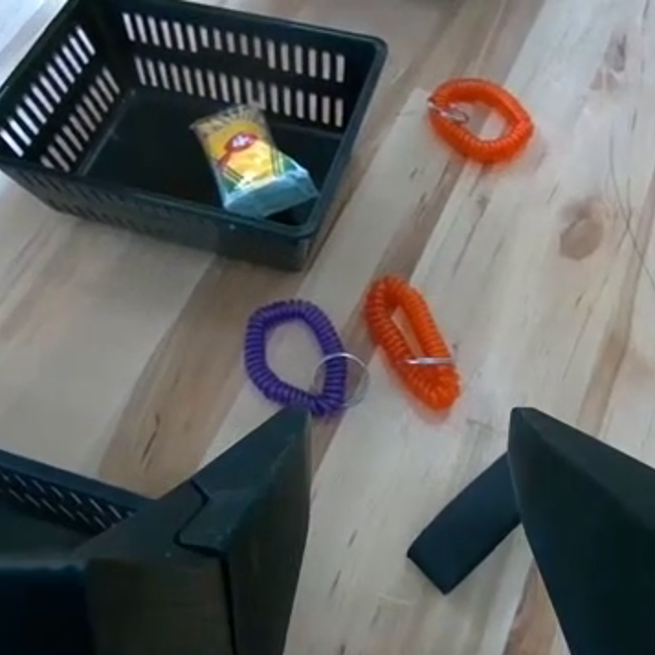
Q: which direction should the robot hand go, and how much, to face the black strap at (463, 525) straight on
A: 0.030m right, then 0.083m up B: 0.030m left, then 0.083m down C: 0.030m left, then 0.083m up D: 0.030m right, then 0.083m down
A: D
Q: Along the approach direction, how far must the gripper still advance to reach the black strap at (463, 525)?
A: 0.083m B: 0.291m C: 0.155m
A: A
